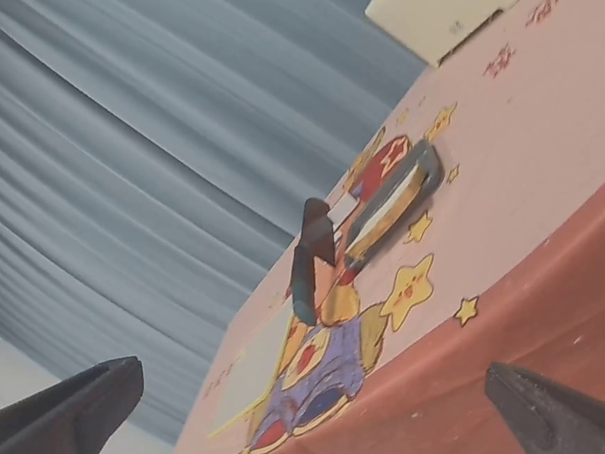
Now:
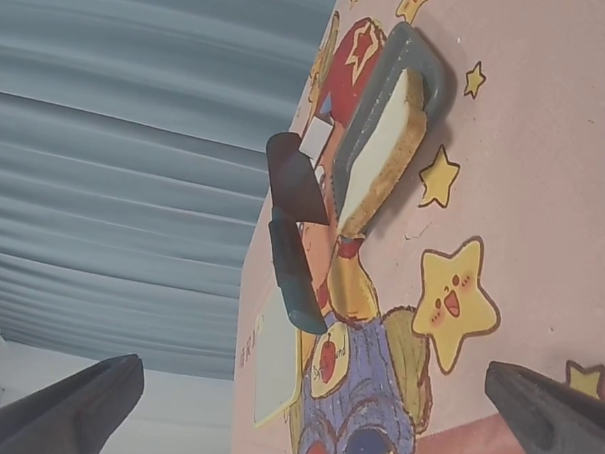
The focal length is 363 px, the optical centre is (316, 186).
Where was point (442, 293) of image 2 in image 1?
[403, 288]
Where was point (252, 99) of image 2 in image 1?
[289, 179]
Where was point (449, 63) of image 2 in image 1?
[443, 165]
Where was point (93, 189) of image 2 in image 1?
[119, 205]
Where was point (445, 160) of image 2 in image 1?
[425, 217]
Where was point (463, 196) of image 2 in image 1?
[431, 235]
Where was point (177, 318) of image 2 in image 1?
[139, 357]
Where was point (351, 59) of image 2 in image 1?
[385, 160]
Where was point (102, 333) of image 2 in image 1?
[59, 342]
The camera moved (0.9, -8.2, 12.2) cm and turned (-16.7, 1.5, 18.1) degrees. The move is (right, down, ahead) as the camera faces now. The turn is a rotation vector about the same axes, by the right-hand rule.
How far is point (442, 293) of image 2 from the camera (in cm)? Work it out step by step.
Match in image 1: (403, 288)
Lens distortion: too large to triangulate
Depth ≈ 17.6 cm
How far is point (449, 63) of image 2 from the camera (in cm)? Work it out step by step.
Match in image 1: (443, 165)
Lens distortion: too large to triangulate
Depth ≈ 20.7 cm
